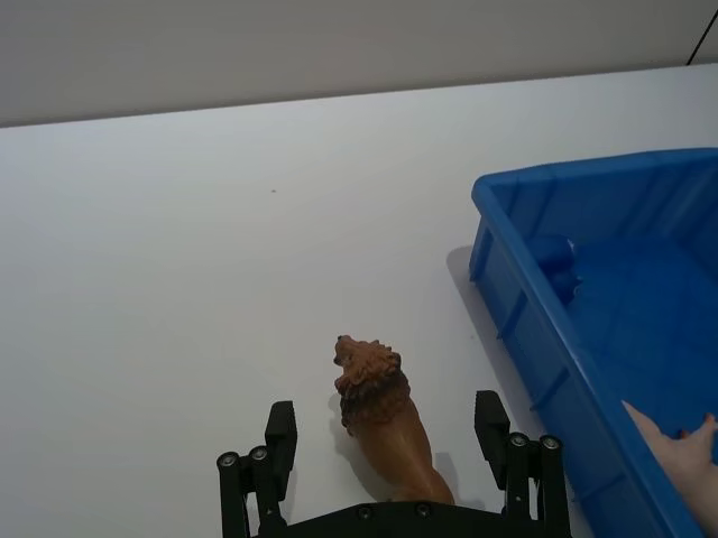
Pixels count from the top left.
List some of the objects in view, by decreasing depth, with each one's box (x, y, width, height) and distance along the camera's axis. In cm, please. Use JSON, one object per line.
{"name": "blue plastic bin", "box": [470, 149, 248, 389], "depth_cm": 26.5}
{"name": "beige toy figurine", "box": [624, 401, 94, 137], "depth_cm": 19.0}
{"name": "brown lion figurine", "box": [334, 335, 120, 169], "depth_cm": 17.0}

